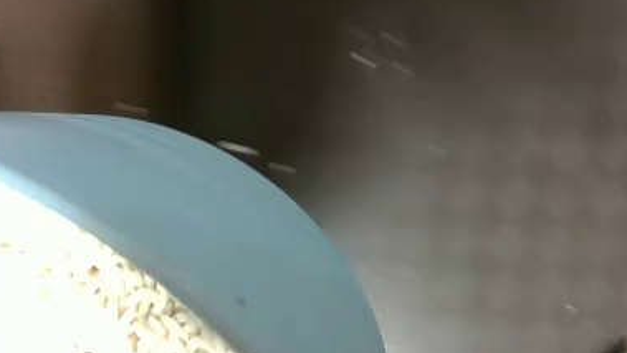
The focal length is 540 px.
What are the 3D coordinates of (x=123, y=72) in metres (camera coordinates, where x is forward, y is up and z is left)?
(0.187, 0.034, 0.061)

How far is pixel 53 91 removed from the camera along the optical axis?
190mm

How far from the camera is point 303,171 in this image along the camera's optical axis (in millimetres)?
187

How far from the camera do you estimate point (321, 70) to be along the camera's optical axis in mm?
182

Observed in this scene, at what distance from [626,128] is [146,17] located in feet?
0.55

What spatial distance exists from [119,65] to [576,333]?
7.40 inches

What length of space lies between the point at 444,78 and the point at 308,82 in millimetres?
45

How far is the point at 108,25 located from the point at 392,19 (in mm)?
92

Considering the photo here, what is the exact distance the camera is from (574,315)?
18.9 cm

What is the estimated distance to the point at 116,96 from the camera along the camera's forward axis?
0.19 m

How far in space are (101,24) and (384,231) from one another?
11.5cm

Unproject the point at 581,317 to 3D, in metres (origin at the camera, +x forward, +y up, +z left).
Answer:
(0.189, -0.053, -0.101)

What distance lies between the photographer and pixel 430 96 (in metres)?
0.18

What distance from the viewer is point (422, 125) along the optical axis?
182 millimetres

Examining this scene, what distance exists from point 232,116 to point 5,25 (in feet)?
0.25

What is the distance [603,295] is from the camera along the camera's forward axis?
0.19m

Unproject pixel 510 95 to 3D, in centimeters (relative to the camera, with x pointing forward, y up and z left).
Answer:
(17.9, 2.8, -6.7)

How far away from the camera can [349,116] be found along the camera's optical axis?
183 millimetres
